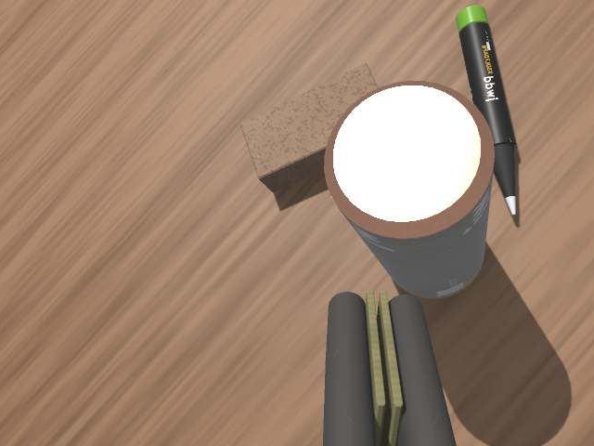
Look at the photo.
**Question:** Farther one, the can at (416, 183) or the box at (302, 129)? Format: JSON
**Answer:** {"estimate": "box"}

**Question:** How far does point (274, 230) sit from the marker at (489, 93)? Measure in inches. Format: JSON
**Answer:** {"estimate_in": 5.6}

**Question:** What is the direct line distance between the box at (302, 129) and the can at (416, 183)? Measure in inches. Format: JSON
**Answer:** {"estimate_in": 6.0}

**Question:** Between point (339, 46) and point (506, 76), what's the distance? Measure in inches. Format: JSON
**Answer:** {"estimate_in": 4.1}

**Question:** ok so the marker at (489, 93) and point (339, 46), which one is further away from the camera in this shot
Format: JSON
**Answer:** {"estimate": "point (339, 46)"}

